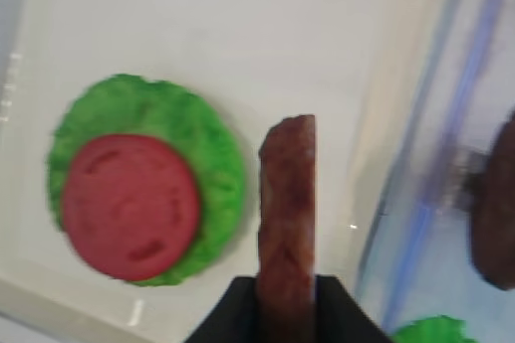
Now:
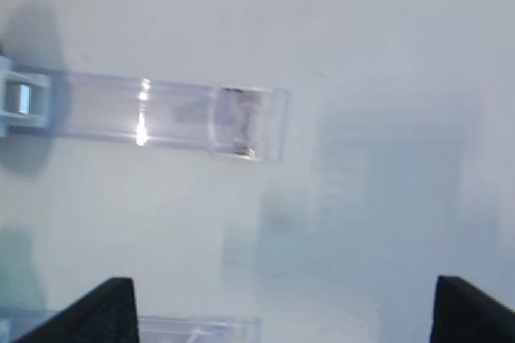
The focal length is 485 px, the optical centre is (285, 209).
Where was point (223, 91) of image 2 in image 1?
out of view
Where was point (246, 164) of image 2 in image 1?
out of view
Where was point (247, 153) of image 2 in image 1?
out of view
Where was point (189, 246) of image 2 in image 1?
out of view
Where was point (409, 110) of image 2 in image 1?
out of view
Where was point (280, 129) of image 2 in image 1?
out of view
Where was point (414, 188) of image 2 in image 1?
out of view
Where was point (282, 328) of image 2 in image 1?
out of view
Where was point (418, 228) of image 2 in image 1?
out of view
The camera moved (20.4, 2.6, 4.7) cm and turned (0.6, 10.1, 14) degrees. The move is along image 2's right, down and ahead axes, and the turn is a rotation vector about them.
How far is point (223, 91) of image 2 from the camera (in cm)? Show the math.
Match in image 1: out of view, so can't triangulate
Estimated depth ~ 24.9 cm
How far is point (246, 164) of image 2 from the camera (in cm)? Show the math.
Match in image 1: out of view, so can't triangulate
Estimated depth ~ 25.3 cm
